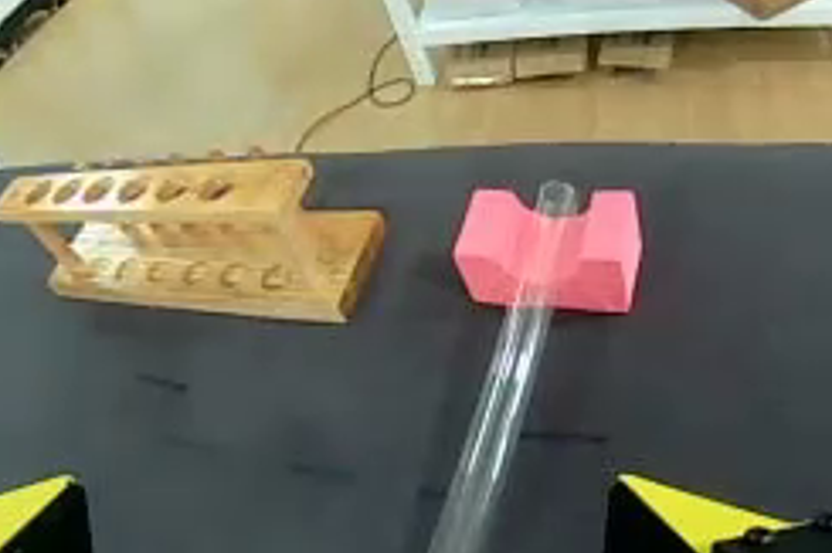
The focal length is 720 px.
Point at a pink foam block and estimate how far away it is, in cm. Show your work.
Pixel: (595, 262)
Opposite edges: (456, 251), (640, 251)
Size in the image = 640 - 456 = 184 px
Physical size: about 8.3 cm
Distance = focal length * physical size / size in the image = 720 * 8.3 / 184 = 32.5 cm
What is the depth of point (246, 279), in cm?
40.1
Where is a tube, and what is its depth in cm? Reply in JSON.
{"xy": [473, 490], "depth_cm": 27.0}
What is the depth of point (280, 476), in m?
0.321
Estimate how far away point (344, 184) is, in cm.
45.3
